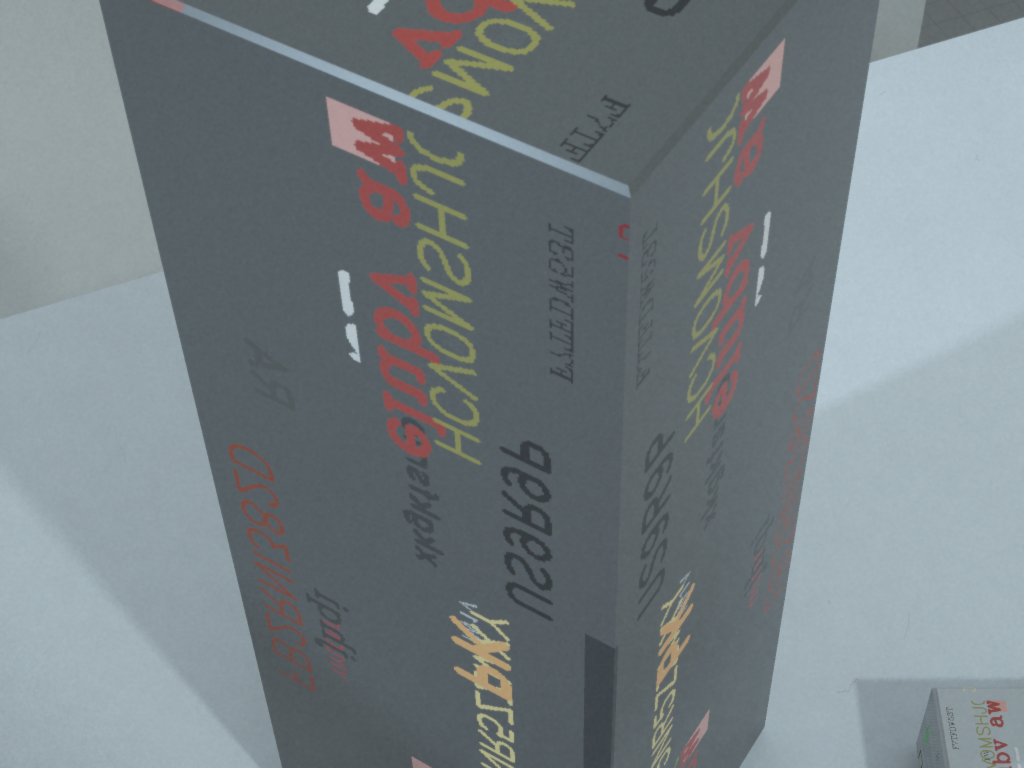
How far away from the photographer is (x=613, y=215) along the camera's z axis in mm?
201

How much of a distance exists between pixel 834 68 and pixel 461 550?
0.087 m

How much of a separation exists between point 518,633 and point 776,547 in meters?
0.071

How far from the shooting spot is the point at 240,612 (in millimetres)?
417

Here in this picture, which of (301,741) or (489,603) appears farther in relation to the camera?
(301,741)

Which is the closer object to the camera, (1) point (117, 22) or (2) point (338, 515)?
(1) point (117, 22)

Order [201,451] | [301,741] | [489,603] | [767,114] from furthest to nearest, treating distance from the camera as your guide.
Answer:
[201,451] → [301,741] → [489,603] → [767,114]

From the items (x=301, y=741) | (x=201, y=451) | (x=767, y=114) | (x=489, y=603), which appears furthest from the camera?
(x=201, y=451)

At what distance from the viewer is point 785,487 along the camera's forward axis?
318mm

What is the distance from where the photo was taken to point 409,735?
0.327m

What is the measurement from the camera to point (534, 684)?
0.940ft

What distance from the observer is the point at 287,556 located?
30.5 cm

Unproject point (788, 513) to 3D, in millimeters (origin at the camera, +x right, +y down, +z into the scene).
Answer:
(49, 23, 328)

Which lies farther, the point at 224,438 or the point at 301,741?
the point at 301,741

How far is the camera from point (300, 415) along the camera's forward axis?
27.0 cm

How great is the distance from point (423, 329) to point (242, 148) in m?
0.032

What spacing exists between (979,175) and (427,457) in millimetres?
291

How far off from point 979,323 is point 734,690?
15.9cm

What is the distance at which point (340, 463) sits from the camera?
10.76 inches

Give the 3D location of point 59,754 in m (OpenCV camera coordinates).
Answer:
(-0.097, 0.079, 0.394)

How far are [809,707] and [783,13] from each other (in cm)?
21.5

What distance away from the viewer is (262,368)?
26.7cm

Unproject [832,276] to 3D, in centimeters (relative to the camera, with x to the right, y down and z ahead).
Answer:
(5.0, -1.7, 28.7)
